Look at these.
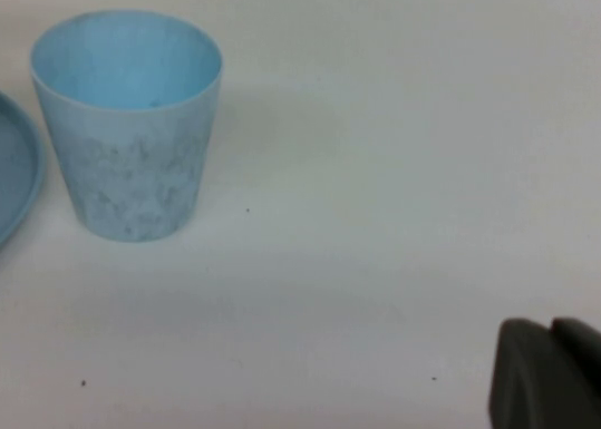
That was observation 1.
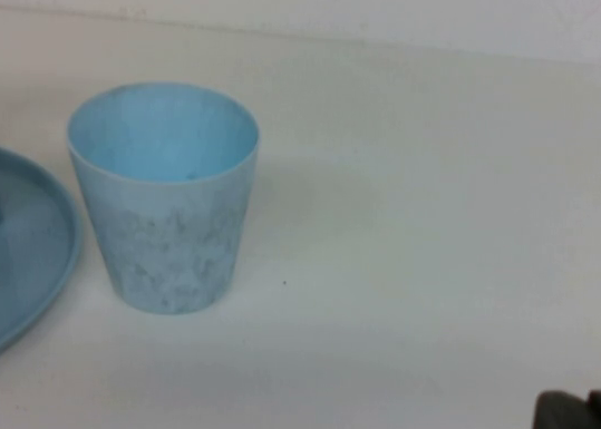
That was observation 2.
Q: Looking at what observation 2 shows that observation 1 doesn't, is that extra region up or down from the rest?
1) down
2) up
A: 2
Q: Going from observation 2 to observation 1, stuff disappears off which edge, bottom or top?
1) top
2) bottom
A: 1
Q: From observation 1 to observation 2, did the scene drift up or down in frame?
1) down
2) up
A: 1
